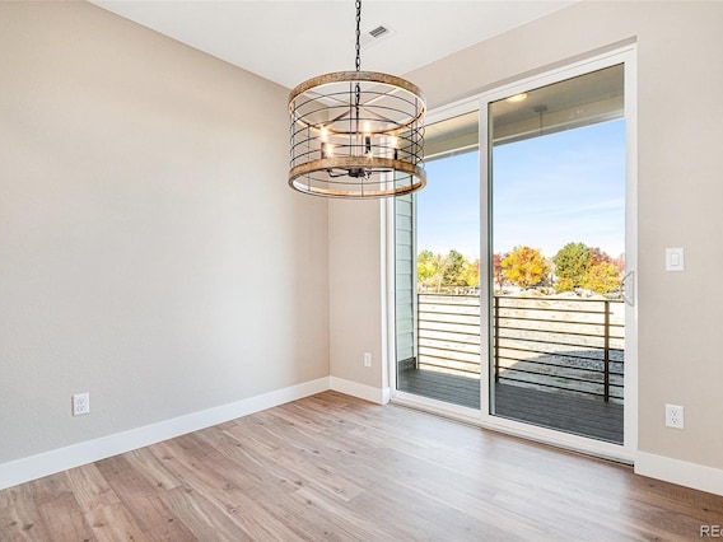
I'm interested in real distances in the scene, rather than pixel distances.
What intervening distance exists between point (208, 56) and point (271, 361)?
8.18 ft

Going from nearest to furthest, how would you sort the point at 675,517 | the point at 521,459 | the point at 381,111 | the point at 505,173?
the point at 675,517, the point at 521,459, the point at 505,173, the point at 381,111

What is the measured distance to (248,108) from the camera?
3322 millimetres

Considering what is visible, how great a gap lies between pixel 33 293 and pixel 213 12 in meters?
2.01

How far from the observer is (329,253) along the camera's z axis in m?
3.98

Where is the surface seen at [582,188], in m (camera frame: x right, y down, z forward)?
(1.43, -0.53, 2.50)

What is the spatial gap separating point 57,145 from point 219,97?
3.88 ft

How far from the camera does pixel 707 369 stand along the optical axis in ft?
6.55

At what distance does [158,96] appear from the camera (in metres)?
2.80

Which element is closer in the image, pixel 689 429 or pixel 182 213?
pixel 689 429

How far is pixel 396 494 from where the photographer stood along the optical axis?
2073mm

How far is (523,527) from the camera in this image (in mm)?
1761

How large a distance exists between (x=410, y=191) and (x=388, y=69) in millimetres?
1940

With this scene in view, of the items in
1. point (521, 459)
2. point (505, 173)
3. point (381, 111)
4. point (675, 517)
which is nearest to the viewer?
point (675, 517)

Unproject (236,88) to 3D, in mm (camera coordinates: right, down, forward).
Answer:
(-1010, -1477, 3237)

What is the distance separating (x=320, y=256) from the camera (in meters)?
3.90

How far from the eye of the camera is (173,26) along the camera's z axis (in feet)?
8.92

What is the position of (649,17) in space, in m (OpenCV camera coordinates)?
(1.60, -1.41, 2.14)

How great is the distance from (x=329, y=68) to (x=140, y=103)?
4.67 ft

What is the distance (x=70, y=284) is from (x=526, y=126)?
3110 millimetres

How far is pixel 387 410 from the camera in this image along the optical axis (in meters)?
3.32

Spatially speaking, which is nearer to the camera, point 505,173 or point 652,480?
point 652,480
